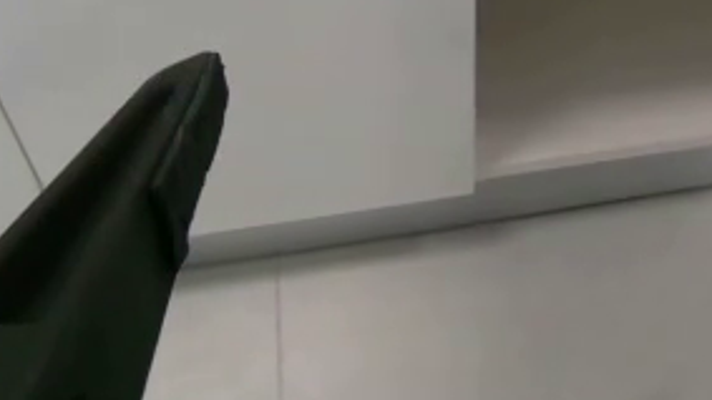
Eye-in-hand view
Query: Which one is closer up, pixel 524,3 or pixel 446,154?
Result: Pixel 446,154
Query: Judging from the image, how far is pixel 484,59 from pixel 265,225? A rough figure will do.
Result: 319 mm
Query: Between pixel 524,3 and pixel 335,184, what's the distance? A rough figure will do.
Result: 367 mm
